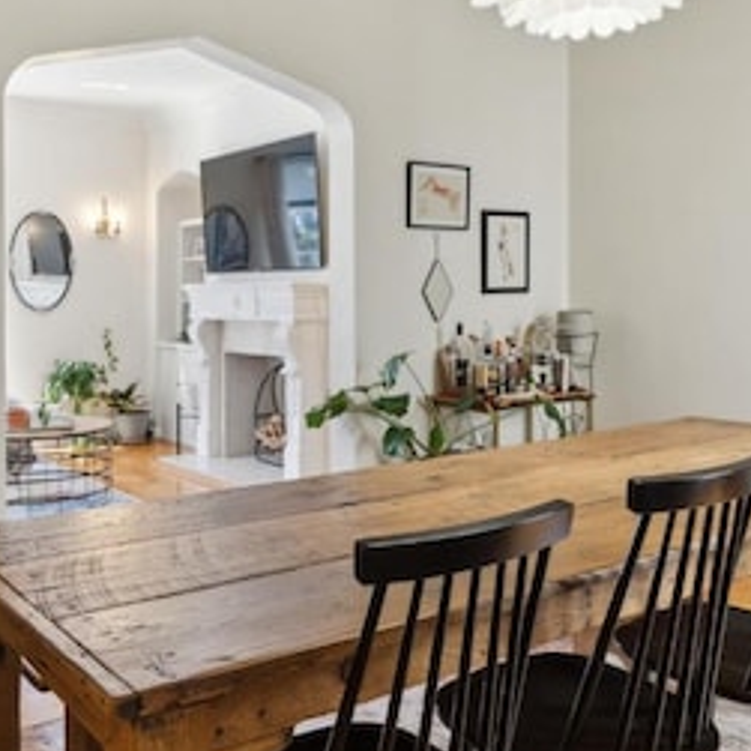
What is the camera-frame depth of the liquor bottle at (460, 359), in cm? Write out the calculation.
Opposite edges: (456, 321), (466, 389)
True span across the view: about 32.7 cm
Span in the image = sqrt((466 - 456)^2 + (389 - 321)^2) = 69 px
Focal length: about 980 px
Depth = focal length * true span / span in the image = 980 * 32.7 / 69 = 464.4 cm
